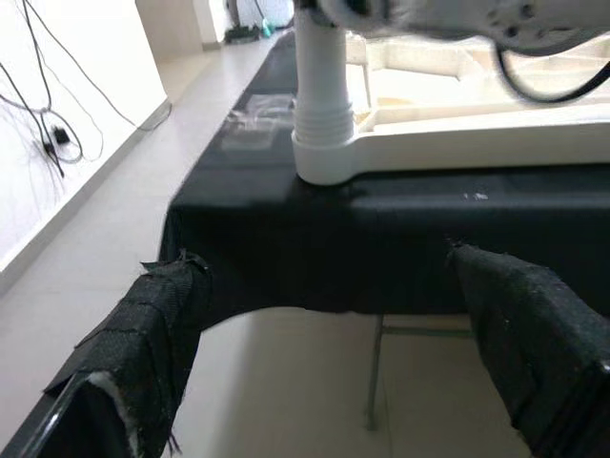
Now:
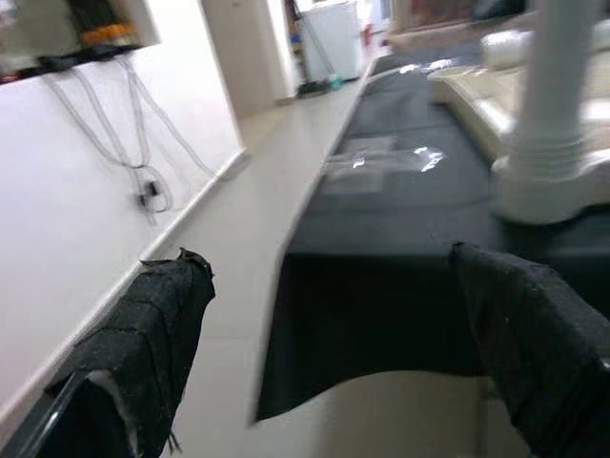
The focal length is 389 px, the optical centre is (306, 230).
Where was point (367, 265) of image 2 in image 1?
[243, 216]
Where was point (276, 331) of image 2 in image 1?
hidden
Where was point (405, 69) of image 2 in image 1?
hidden
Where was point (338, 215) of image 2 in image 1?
[226, 170]
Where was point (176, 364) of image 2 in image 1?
on the gripper
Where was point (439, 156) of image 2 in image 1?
hidden
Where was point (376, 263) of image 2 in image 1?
[250, 215]
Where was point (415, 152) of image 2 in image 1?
hidden
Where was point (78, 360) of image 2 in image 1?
on the gripper
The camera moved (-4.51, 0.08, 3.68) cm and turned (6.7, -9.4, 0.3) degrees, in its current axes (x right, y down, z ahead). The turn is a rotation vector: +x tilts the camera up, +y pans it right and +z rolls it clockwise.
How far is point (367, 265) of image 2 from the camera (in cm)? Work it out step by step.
Match in image 1: (243, 216)
Lens distortion: small
With the camera's turn undone = (243, 216) rotated by (-6.7, 9.4, -0.3) degrees = (307, 262)
Disparity in x = 307 − 367 = -60 px
Pixels from centre = 307 − 306 = 1 px
Depth = (focal length × move right − pixels from centre × move ahead) ÷ disparity = (389 × (-4.51) − 1 × 3.68) ÷ (-60) = (-1754.39 − 3.68) ÷ (-60) = -1758.07 ÷ (-60) = 29.3 cm
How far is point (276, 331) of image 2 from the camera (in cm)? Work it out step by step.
Match in image 1: hidden, so can't triangulate
Depth by eye ≈ 31.5 cm
